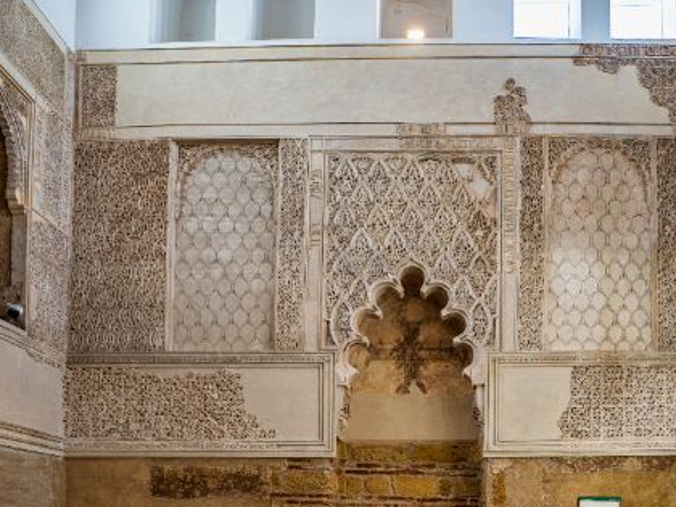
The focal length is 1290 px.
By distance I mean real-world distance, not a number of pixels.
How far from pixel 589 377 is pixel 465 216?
116cm

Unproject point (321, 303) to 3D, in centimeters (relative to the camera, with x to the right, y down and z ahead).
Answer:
(-10, 29, 738)

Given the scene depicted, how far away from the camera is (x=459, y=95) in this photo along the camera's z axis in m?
7.51

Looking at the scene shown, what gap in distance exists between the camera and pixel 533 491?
7128mm

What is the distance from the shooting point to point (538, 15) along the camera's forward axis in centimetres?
802

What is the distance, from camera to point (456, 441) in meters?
7.70

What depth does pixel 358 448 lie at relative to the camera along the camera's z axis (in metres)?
7.73

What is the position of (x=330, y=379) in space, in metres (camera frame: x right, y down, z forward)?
(-0.04, 0.71, 7.29)

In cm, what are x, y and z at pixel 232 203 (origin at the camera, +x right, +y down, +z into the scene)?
(-62, -29, 755)

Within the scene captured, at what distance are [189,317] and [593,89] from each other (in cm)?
270

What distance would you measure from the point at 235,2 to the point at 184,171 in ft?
3.49

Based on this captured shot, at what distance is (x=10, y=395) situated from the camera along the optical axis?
255 inches

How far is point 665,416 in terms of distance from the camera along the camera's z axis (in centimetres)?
714

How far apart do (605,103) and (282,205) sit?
1974 millimetres

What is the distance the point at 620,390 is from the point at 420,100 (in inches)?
79.8

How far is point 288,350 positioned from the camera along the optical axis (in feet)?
24.1

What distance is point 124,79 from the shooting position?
7.69 metres

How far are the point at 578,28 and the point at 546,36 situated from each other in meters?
0.28
